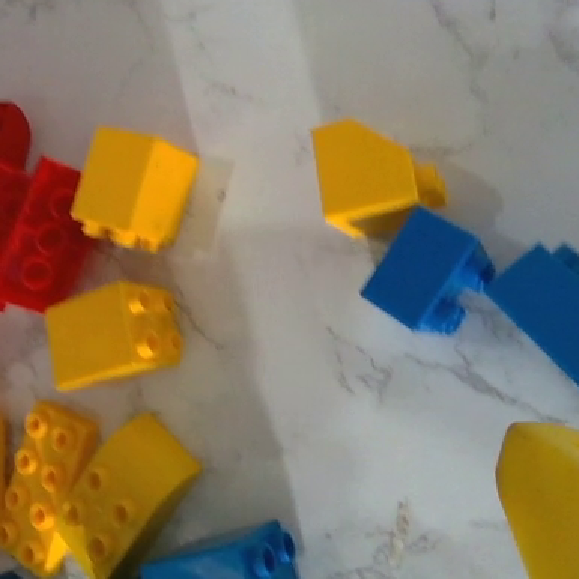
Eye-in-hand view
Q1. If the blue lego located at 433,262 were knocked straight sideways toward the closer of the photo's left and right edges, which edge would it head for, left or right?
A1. Right

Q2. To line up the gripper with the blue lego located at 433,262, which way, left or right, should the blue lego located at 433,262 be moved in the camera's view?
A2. Left

